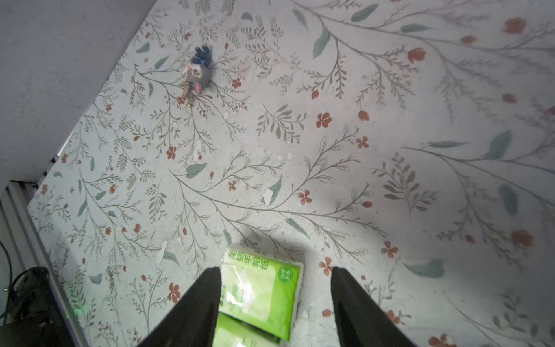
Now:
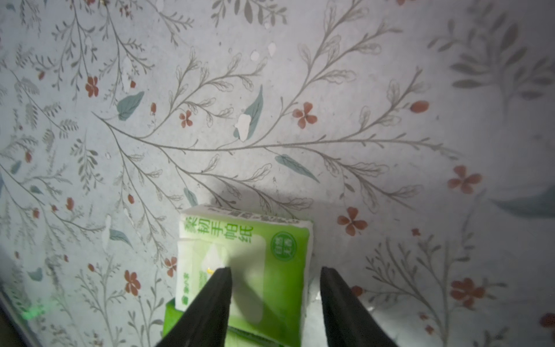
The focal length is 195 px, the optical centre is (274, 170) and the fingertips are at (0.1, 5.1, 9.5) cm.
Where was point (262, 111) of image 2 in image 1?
[280, 189]
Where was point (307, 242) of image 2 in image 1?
[299, 275]
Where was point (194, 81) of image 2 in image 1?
[240, 164]
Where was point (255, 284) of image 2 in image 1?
[266, 296]
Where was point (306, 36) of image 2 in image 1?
[309, 153]
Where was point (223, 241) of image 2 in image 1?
[251, 267]
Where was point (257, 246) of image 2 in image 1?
[270, 273]
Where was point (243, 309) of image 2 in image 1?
[257, 312]
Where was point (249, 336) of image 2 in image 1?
[259, 332]
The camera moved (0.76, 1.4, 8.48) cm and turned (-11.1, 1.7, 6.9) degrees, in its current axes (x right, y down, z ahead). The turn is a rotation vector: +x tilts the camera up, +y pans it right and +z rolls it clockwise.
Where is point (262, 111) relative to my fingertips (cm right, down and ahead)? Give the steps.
Match in image 1: (280, 189)
Lens distortion: small, but non-square pixels can throw off triangulation
Estimated depth: about 12.5 cm
Right of the camera: about -0.8 cm
Down from the camera: about -3.5 cm
Offset = (right, down, depth) - fingertips = (-0.8, -3.5, 12.5) - (0.1, 5.1, 9.5) = (-0.9, -8.6, 3.0) cm
Between the fingers? no
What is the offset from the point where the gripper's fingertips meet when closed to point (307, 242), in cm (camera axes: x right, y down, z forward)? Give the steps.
Match in image 1: (299, 275)
Lens distortion: small, but non-square pixels can throw off triangulation
Estimated depth: about 9.1 cm
Right of the camera: about 1.5 cm
Down from the camera: about 3.1 cm
Offset = (right, down, depth) - fingertips = (1.5, 3.1, 9.1) - (0.1, 5.1, 9.5) = (1.4, -2.0, -0.4) cm
Between the fingers? no
